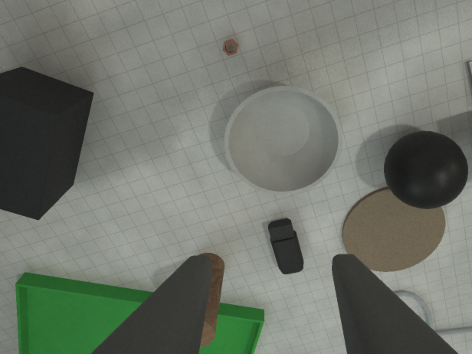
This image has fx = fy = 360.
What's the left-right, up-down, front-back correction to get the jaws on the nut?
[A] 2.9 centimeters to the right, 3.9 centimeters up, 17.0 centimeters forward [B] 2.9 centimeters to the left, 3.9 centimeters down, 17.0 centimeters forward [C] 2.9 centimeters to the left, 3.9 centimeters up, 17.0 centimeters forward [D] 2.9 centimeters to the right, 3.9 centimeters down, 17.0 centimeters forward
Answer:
[C] 2.9 centimeters to the left, 3.9 centimeters up, 17.0 centimeters forward
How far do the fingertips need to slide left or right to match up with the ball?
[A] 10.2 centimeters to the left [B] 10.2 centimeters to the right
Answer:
[B] 10.2 centimeters to the right
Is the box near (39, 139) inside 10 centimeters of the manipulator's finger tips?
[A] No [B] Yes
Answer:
[A] No
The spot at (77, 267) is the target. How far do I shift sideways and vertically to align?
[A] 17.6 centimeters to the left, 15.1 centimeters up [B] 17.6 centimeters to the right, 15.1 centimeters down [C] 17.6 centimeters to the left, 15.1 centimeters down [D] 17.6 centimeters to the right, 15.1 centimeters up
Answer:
[C] 17.6 centimeters to the left, 15.1 centimeters down
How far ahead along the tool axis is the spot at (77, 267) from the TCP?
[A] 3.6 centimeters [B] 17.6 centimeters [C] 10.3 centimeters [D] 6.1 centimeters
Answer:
[B] 17.6 centimeters
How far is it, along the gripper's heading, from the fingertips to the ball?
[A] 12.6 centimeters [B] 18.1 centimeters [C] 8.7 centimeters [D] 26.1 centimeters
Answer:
[A] 12.6 centimeters
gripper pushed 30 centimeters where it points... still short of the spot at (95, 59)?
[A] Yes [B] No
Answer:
[B] No
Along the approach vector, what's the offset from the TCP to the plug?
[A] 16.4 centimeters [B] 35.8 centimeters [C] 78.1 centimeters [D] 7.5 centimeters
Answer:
[A] 16.4 centimeters
